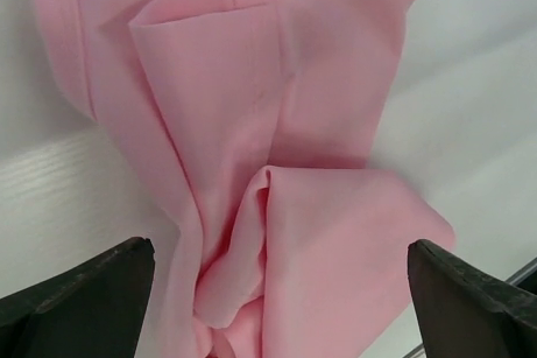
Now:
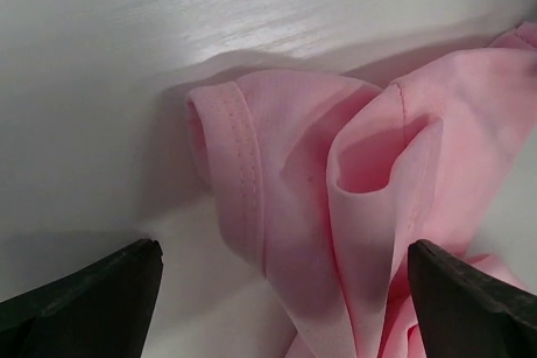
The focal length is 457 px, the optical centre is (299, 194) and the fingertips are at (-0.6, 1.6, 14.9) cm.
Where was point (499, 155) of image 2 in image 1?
[366, 62]
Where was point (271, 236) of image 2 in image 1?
[95, 79]
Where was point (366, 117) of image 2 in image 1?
out of view
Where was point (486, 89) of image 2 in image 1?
out of view
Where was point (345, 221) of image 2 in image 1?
[150, 55]
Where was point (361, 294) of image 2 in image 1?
[188, 140]
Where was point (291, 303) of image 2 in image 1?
[121, 144]
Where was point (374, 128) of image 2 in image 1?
[198, 6]
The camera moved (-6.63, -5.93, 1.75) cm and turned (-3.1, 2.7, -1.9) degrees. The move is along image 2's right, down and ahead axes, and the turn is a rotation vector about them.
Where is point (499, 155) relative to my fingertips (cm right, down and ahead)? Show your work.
Match in image 1: (366, 62)
Lens distortion: small
With the camera's turn undone = (366, 62) rotated by (3.1, -2.7, 1.9) degrees = (350, 38)
Disparity in x = 350 - 499 = -149 px
Pixels from centre = 350 - 299 = 51 px
Depth = (focal length * move right - pixels from centre * move ahead) / disparity = (457 * (-6.63) - 51 * 1.75) / (-149) = (-3029.91 - 89.25) / (-149) = -3119.16 / (-149) = 20.9 cm
Right of the camera = (x - centre x) * depth / focal length = (499 - 299) * 20.9 / 457 = 9.1 cm
Down from the camera = (y - centre y) * depth / focal length = (155 - 194) * 20.9 / 457 = -1.8 cm
Offset = (right, down, depth) - fingertips = (9.1, -1.8, 20.9) - (-0.6, 1.6, 14.9) = (9.7, -3.4, 6.0) cm
If I closed now, would that point be between the fingertips? no
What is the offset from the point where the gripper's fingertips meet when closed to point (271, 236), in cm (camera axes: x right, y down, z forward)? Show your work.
Match in image 1: (95, 79)
Lens distortion: small
With the camera's turn undone = (95, 79) rotated by (3.1, -2.7, 1.9) degrees = (70, 42)
Disparity in x = 70 - 271 = -201 px
Pixels from centre = 70 - 299 = -229 px
Depth = (focal length * move right - pixels from centre * move ahead) / disparity = (457 * (-6.63) - (-229) * 1.75) / (-201) = (-3029.91 - (-400.75)) / (-201) = -2629.16 / (-201) = 13.1 cm
Right of the camera = (x - centre x) * depth / focal length = (271 - 299) * 13.1 / 457 = -0.8 cm
Down from the camera = (y - centre y) * depth / focal length = (236 - 194) * 13.1 / 457 = 1.2 cm
Offset = (right, down, depth) - fingertips = (-0.8, 1.2, 13.1) - (-0.6, 1.6, 14.9) = (-0.2, -0.4, -1.8) cm
If I closed now, would that point be between the fingertips? maybe
